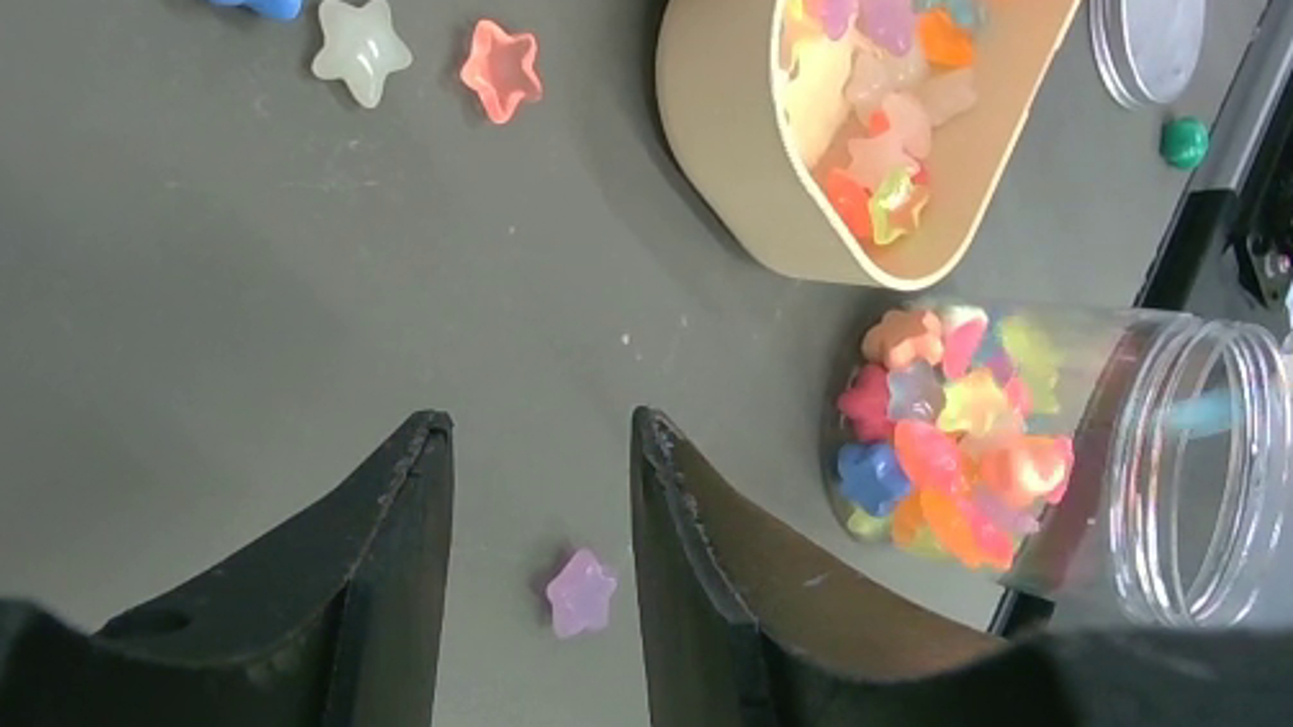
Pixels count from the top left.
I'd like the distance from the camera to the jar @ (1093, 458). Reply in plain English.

Depth: 0.252 m.

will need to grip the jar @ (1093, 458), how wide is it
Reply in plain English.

Maybe 0.081 m.

